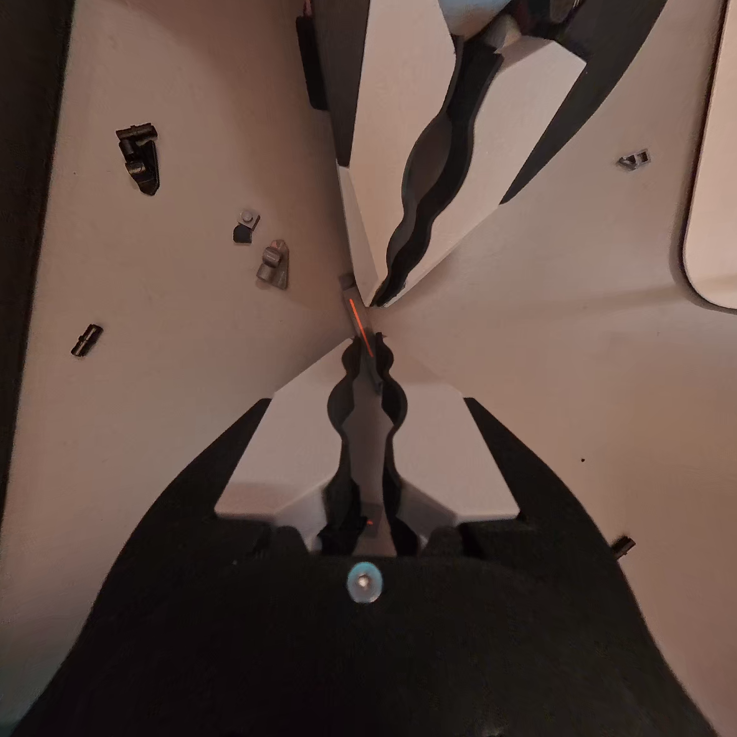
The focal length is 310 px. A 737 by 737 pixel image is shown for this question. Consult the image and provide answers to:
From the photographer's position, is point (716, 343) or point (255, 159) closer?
point (255, 159)

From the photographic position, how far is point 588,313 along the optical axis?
17.0 cm

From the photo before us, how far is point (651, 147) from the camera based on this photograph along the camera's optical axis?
0.17m

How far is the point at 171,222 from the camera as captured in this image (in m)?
0.15

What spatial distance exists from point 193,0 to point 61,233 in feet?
0.42

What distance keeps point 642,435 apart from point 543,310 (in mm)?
91

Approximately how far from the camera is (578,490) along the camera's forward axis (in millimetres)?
172

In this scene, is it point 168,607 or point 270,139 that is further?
point 270,139

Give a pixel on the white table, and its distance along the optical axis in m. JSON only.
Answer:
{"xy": [518, 359], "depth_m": 0.168}

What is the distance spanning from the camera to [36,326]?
14.6 cm

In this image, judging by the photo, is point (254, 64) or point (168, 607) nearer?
point (168, 607)

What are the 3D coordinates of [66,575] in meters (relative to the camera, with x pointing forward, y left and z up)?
(0.150, 0.146, -0.100)

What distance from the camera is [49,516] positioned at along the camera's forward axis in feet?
0.49

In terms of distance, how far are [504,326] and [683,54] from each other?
7.11 inches

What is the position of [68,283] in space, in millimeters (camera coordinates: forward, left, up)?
(147, 143, 40)

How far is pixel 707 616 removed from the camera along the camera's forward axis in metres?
0.18

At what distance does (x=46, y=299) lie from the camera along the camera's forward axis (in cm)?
14.7

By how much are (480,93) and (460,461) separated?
0.335 ft
